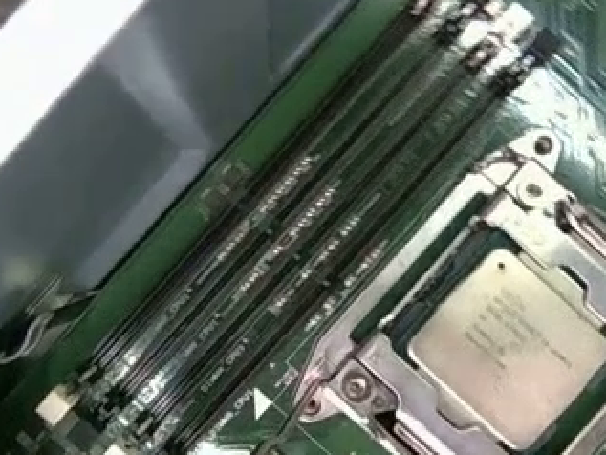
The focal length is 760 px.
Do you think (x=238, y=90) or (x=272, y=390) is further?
(x=272, y=390)

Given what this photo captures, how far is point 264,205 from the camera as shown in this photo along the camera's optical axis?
7.98 inches

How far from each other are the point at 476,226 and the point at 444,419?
51 millimetres

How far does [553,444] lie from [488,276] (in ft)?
0.164

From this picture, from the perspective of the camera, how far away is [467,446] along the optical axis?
197 mm

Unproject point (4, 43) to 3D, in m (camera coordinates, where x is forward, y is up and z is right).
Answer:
(0.056, 0.014, -0.022)

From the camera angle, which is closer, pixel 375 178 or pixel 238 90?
pixel 238 90

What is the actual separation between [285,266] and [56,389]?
66mm

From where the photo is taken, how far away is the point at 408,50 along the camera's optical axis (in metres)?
0.204

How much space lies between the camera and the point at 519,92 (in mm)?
208

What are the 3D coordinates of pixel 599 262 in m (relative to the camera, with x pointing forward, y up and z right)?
(0.201, -0.009, 0.078)

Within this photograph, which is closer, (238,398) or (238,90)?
(238,90)

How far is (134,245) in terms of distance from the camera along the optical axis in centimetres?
20.5

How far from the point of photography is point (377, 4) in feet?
0.677

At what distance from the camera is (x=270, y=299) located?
200mm

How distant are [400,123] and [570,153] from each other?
47mm

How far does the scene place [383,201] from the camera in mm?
204

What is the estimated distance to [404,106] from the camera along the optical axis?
8.03 inches

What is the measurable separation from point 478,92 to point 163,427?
0.122 meters

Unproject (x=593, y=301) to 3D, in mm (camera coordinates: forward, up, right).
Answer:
(200, -19, 76)

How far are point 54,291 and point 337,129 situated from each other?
0.085 metres
